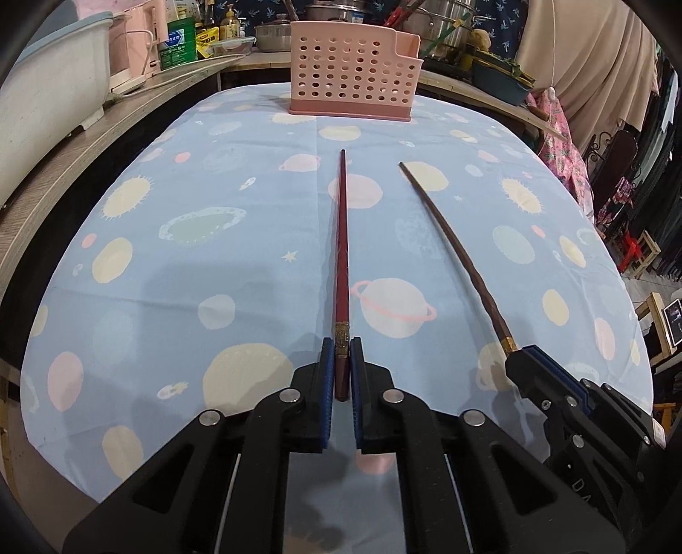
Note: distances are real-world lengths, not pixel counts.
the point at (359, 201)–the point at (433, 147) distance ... 16.6cm
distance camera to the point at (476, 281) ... 16.5cm
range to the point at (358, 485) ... 9.6cm
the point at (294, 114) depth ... 31.8cm
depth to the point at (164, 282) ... 15.0cm
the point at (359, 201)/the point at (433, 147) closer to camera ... The point at (359, 201)
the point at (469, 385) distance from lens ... 13.0cm
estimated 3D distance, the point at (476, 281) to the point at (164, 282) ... 21.5cm
